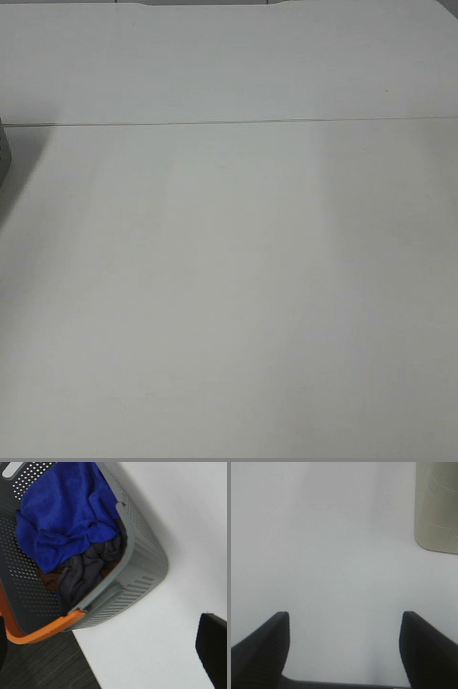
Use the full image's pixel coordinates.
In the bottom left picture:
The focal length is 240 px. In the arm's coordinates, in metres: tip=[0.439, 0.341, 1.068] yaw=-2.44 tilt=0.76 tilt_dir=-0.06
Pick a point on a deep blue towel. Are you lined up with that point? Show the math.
Deep blue towel: at (65, 513)
Where the gripper would land, going straight down: (213, 612)
Offset right in the picture ≈ -0.265 m
Offset up in the picture ≈ 0.195 m
Picture right, in the arm's axes = (cos(yaw), sin(yaw)) = (cos(-2.44), sin(-2.44)) = (-0.764, -0.645)
Picture up, in the arm's axes = (-sin(yaw), cos(yaw)) = (0.645, -0.764)
Move = offset right × picture right + offset up × picture up = -0.265 × (-0.764, -0.645) + 0.195 × (0.645, -0.764) = (0.328, 0.022) m
Target = tip + move = (0.439, 0.341) + (0.328, 0.022) = (0.767, 0.363) m
Distance to move = √(0.328² + 0.022²) = 0.329 m
Lined up (within 0.02 m)? 0.329 ≥ 0.02, so no
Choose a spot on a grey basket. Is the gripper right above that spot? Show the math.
Grey basket: at (141, 559)
Where the gripper would land, going straight down: (213, 612)
Offset right in the picture ≈ -0.063 m
Offset up in the picture ≈ 0.070 m
Picture right, in the arm's axes = (cos(yaw), sin(yaw)) = (cos(-2.44), sin(-2.44)) = (-0.764, -0.645)
Picture up, in the arm's axes = (-sin(yaw), cos(yaw)) = (0.645, -0.764)
Move = offset right × picture right + offset up × picture up = -0.063 × (-0.764, -0.645) + 0.070 × (0.645, -0.764) = (0.093, -0.013) m
Target = tip + move = (0.439, 0.341) + (0.093, -0.013) = (0.532, 0.328) m
Distance to move = √(0.093² + (-0.013)²) = 0.094 m
Lined up (within 0.02 m)? 0.094 ≥ 0.02, so no
